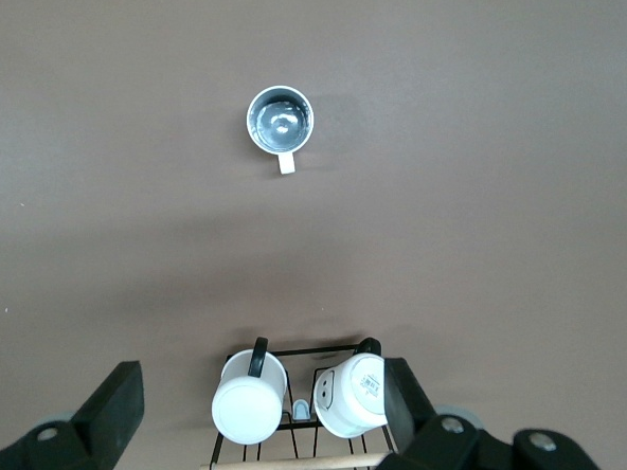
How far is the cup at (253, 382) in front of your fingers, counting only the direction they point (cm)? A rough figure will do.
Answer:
around 32 centimetres
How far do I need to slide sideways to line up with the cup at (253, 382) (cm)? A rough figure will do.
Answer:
left 3 centimetres
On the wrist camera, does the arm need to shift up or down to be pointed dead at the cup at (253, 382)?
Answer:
down
